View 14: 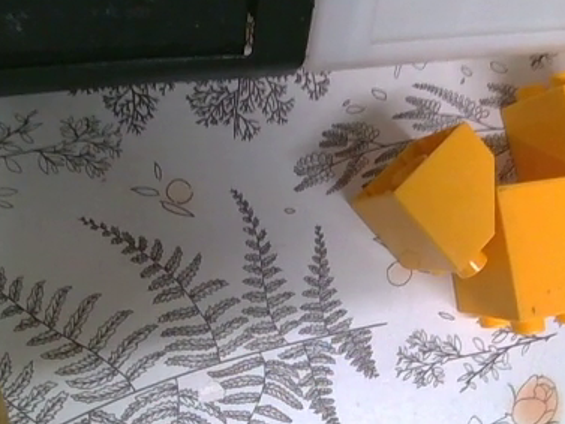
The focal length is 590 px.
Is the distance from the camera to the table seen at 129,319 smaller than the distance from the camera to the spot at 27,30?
No.

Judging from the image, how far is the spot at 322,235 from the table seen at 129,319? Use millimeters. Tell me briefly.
Roughly 62 millimeters in a straight line.

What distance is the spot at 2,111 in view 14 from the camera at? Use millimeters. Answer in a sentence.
The depth is 159 millimeters.

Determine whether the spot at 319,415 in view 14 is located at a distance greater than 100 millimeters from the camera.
Yes.

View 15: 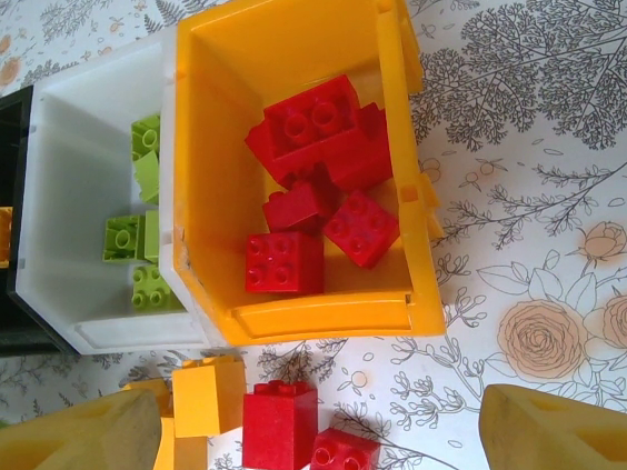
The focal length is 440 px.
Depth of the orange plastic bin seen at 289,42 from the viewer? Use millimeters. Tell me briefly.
246 millimeters.

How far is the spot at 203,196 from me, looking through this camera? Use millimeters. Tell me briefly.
Maybe 224 millimeters.

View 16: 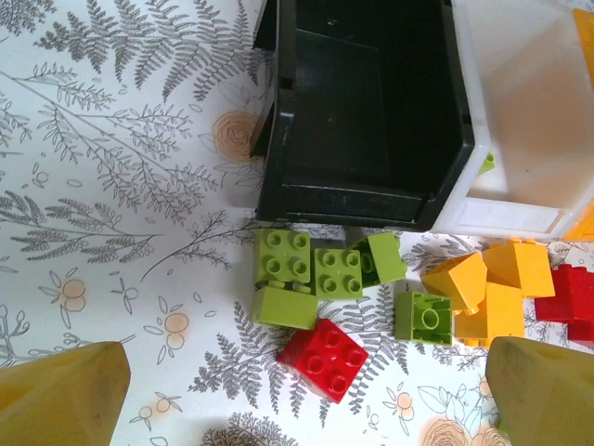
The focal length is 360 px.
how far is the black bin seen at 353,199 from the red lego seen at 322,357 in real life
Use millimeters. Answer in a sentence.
That's roughly 92 millimeters.

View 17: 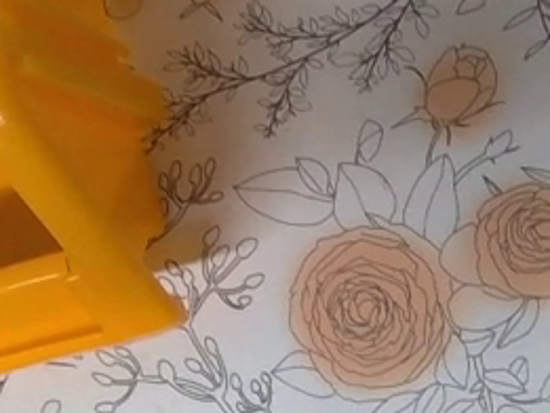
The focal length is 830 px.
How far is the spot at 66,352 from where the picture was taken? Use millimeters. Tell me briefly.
Approximately 184 millimeters.

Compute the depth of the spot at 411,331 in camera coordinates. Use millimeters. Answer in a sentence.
Its depth is about 193 millimeters.

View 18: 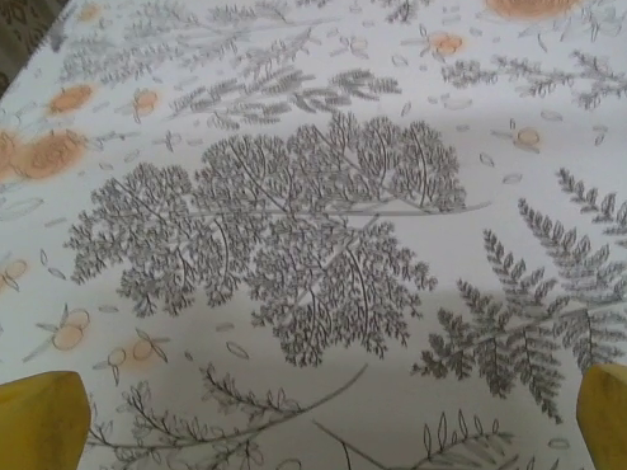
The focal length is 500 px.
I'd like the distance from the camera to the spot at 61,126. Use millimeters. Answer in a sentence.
The depth is 243 millimeters.

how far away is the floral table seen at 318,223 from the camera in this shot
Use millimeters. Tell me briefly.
Roughly 182 millimeters.

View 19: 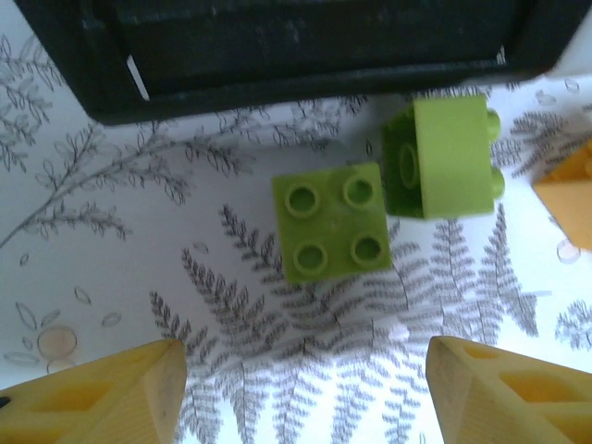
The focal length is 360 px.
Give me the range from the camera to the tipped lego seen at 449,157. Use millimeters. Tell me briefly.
Roughly 92 millimeters.

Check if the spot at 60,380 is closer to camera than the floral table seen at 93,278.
Yes.

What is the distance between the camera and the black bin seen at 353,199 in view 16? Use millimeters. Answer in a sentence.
It's roughly 220 millimeters from the lens.

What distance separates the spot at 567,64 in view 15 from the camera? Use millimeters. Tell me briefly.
231 millimeters or so.

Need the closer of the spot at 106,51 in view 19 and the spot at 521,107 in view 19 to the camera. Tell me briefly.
Closer: the spot at 106,51 in view 19

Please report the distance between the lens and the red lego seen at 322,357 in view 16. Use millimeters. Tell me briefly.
Estimated at 190 millimeters.

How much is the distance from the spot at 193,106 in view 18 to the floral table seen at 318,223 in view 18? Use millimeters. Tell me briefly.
Around 95 millimeters, point to point.

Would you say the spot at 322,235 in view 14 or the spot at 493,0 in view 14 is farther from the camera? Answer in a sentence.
It's the spot at 322,235 in view 14.

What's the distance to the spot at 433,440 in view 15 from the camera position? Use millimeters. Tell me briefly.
Depth: 223 millimeters.

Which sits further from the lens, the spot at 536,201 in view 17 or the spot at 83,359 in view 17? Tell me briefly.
Farther: the spot at 83,359 in view 17

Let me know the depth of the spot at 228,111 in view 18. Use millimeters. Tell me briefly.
225 millimeters or so.

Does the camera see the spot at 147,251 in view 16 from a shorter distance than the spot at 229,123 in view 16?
Yes.

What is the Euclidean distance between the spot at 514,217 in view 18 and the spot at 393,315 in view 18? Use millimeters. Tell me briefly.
approx 54 millimeters

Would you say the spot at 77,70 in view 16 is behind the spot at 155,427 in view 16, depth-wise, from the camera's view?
Yes.

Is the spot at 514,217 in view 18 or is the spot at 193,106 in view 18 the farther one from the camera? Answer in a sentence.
It's the spot at 193,106 in view 18.

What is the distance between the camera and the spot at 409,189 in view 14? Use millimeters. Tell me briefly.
156 millimeters from the camera.

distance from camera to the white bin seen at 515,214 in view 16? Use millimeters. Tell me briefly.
About 259 millimeters.

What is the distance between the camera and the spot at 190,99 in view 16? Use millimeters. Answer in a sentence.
The camera is 247 millimeters from the spot at 190,99 in view 16.

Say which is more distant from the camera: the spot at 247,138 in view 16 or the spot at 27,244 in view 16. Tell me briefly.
Probably the spot at 247,138 in view 16.

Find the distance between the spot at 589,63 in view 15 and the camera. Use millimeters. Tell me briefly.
About 226 millimeters.

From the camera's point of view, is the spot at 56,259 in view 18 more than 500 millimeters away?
No.

